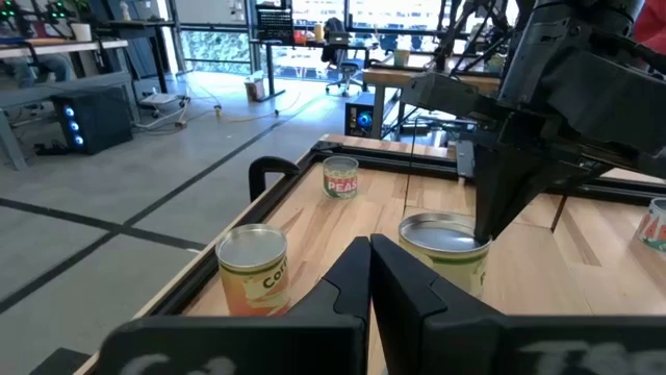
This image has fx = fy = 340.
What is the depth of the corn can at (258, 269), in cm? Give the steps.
True span ≈ 6.5 cm
Edges: (220, 273), (288, 267)
Span in pixels = √((288 - 220)² + (273 - 267)²) = 68 px
Distance from the camera = focal length × true span / span in pixels = 340 × 6.5 / 68 = 32.5 cm
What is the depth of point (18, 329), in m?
1.33
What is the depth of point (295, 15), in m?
4.01
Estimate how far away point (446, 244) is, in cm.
25.0
